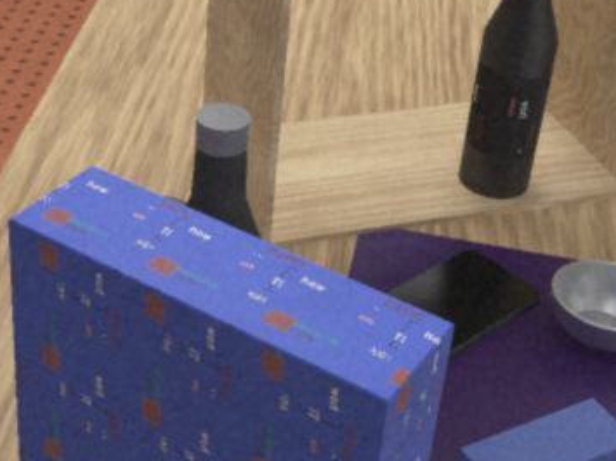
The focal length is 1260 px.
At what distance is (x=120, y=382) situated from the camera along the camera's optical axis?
21.09 inches

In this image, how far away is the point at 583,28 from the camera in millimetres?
1108

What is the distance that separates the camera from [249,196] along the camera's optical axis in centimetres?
99.2

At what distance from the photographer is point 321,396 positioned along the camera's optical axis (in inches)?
18.63

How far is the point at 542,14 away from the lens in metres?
0.969

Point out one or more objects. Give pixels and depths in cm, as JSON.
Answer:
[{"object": "box", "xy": [210, 434], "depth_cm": 51.9}]

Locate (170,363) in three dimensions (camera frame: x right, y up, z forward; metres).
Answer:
(-0.055, -0.053, 0.512)

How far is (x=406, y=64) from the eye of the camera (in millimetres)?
1252

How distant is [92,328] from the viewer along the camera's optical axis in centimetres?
52.9

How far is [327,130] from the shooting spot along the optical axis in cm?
112.1
